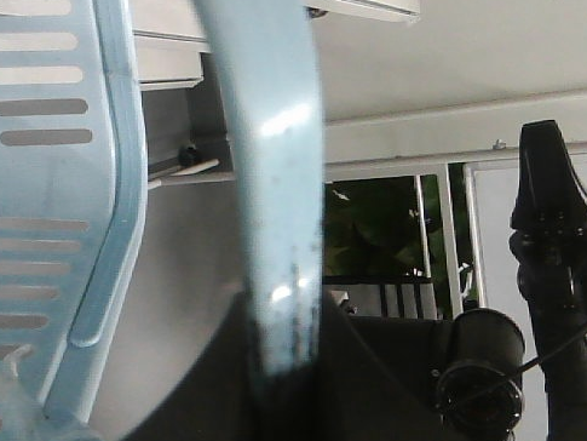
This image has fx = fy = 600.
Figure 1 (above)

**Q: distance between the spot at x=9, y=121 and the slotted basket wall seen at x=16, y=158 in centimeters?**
1.9 centimeters

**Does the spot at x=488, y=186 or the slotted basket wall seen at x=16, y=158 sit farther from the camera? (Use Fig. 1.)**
the spot at x=488, y=186

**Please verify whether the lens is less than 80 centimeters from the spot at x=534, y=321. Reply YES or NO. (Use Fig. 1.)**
YES

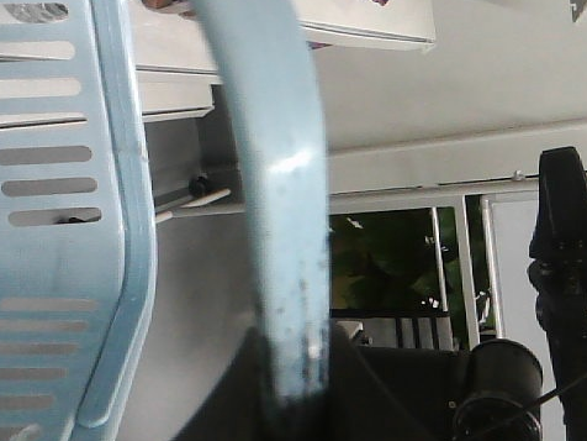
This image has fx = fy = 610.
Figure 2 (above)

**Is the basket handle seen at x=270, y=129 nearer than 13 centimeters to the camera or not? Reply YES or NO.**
YES

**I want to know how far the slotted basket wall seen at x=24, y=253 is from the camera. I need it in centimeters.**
30.2 centimeters

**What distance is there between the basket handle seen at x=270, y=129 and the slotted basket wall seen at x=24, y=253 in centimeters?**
26.2 centimeters

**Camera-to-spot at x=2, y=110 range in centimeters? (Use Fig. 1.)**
28.7 centimeters

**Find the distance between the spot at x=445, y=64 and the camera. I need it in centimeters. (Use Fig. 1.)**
140.2 centimeters

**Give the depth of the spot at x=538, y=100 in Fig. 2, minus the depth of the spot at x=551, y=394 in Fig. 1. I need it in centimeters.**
90.5 centimeters

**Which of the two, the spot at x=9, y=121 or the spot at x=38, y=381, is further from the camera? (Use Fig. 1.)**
the spot at x=9, y=121

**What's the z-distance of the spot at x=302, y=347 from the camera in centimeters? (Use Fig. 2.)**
8.7 centimeters

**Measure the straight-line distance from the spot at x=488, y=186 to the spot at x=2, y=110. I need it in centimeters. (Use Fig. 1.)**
107.3 centimeters

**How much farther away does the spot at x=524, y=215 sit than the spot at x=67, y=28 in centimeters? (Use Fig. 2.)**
92.0 centimeters

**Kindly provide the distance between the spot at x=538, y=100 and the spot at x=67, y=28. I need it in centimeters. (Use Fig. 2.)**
126.9 centimeters

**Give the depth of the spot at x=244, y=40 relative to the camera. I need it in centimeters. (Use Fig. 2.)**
7.5 centimeters

